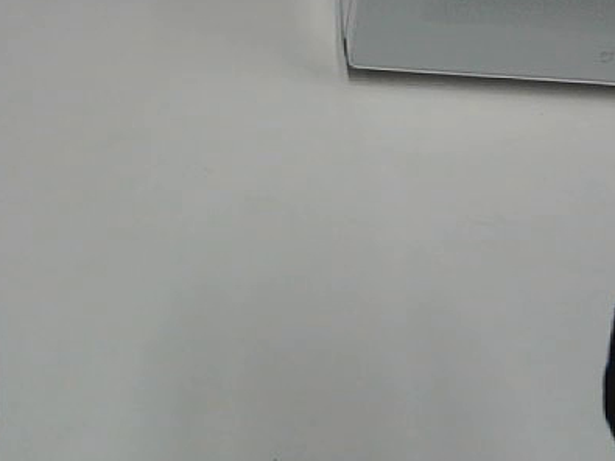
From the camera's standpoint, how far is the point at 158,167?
0.474 meters

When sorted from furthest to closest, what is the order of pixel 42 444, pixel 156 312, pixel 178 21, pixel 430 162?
pixel 178 21 → pixel 430 162 → pixel 156 312 → pixel 42 444

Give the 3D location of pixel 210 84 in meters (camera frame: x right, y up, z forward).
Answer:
(-0.066, 0.100, 0.520)

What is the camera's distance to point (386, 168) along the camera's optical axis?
18.94 inches

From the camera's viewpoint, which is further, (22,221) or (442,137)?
(442,137)

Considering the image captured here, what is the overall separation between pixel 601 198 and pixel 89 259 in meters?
0.307

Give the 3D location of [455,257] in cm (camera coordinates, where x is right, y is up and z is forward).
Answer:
(8.5, -1.5, 44.3)

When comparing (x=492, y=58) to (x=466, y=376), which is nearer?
(x=466, y=376)

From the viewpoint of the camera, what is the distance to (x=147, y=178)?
46.8 cm

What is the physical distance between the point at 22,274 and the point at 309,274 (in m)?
0.156

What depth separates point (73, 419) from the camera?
378 millimetres

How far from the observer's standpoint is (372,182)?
0.474 m

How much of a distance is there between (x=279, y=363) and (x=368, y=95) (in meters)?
0.207

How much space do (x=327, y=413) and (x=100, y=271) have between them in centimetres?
14.6

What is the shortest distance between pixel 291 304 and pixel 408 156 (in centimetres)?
13.2

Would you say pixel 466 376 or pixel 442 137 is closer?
pixel 466 376

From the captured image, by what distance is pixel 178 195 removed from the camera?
461 millimetres

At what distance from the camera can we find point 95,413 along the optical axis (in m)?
0.380

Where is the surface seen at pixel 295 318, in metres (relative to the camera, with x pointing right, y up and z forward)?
(-0.007, -0.047, 0.416)

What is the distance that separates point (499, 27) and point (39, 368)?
33.7 cm

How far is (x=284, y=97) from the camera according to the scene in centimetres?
51.6

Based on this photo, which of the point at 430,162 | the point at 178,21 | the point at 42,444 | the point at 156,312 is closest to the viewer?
the point at 42,444

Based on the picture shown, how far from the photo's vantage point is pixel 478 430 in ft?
1.261
